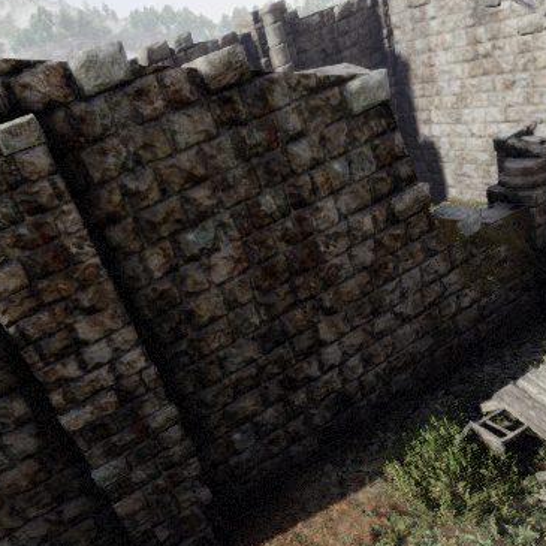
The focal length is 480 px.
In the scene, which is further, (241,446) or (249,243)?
(241,446)

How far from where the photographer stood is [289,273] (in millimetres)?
7326

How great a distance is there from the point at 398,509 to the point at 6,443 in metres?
5.65

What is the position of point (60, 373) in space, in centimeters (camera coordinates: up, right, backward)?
(-122, -259, -553)

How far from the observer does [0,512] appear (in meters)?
5.98

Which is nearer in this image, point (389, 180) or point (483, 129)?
point (389, 180)

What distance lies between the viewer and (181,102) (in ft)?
19.3

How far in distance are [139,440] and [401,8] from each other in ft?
55.1

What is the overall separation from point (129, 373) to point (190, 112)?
11.1 feet

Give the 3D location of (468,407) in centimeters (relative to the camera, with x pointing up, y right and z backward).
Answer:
(-237, 338, -870)

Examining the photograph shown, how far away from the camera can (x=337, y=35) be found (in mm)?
17225

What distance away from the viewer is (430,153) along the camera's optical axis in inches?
742

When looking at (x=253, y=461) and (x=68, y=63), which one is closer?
(x=68, y=63)

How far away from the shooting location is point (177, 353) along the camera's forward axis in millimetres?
6701

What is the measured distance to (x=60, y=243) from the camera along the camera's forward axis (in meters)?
5.18

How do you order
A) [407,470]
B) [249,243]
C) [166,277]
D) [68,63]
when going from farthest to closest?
[407,470]
[249,243]
[166,277]
[68,63]

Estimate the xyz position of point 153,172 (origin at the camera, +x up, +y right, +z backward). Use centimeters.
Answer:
(125, -152, -592)

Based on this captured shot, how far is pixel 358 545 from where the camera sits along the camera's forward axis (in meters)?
6.92

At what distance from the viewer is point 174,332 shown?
6.60 meters

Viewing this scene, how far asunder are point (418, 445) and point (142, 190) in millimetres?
5651

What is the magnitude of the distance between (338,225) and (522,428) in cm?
403

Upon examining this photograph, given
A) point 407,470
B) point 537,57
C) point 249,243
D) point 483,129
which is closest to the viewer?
point 249,243

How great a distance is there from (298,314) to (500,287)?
463 cm
